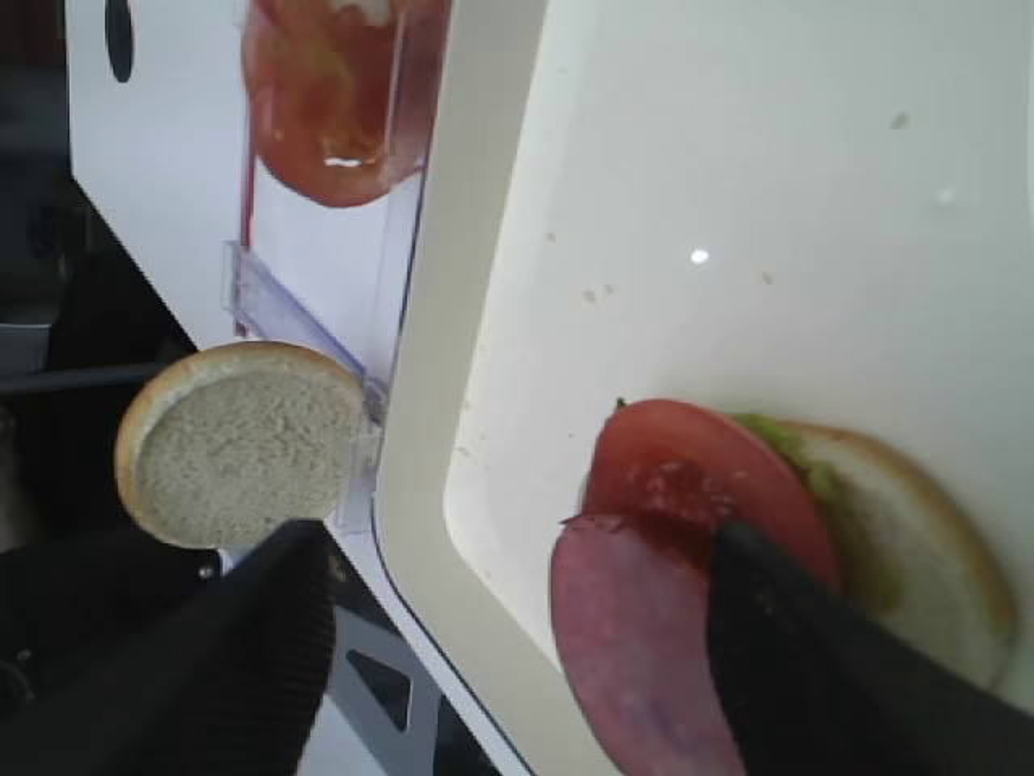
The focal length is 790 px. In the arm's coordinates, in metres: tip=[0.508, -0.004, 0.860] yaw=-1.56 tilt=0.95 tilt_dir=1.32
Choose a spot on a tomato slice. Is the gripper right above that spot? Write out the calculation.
Tomato slice: pixel (695, 471)
Where the gripper would land: (684, 528)
Gap right in the picture ≈ -0.007 m
Gap up in the picture ≈ 0.006 m
Picture right, in the arm's axes = (cos(yaw), sin(yaw)) = (cos(-1.56), sin(-1.56)) = (0.011, -1.000)
Picture up, in the arm's axes = (-sin(yaw), cos(yaw)) = (1.000, 0.011)
Move = gap right × picture right + gap up × picture up = -0.007 × (0.011, -1.000) + 0.006 × (1.000, 0.011) = (0.006, 0.007) m
New position = tip + move = (0.508, -0.004) + (0.006, 0.007) = (0.514, 0.003) m
Length of the move = √(0.006² + 0.007²) = 0.009 m
Lined up (within 0.02 m)? 0.009 < 0.02, so yes
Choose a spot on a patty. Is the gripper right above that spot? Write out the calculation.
Patty: pixel (638, 649)
Where the gripper would land: (684, 528)
Gap right in the picture ≈ -0.010 m
Gap up in the picture ≈ -0.028 m
Picture right, in the arm's axes = (cos(yaw), sin(yaw)) = (cos(-1.56), sin(-1.56)) = (0.011, -1.000)
Picture up, in the arm's axes = (-sin(yaw), cos(yaw)) = (1.000, 0.011)
Move = gap right × picture right + gap up × picture up = -0.010 × (0.011, -1.000) + (-0.028) × (1.000, 0.011) = (-0.028, 0.010) m
New position = tip + move = (0.508, -0.004) + (-0.028, 0.010) = (0.480, 0.006) m
Length of the move = √((-0.028)² + 0.010²) = 0.030 m
Lined up (within 0.02 m)? 0.030 ≥ 0.02, so no
